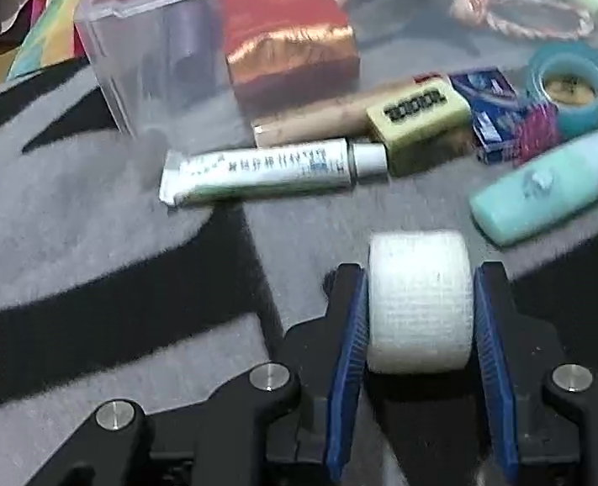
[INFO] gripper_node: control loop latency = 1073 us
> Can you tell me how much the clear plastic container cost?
I can't tell its price.
> Given 10 in, is the small blue packet @ (492, 99) nearer the camera than that? True or false?
True.
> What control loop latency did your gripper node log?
The logged control loop latency was 1073 us.
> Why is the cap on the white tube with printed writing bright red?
The cap on that tube is white, not red.
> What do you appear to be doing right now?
I appear to be gripping a white roll to pick it up or put it down.
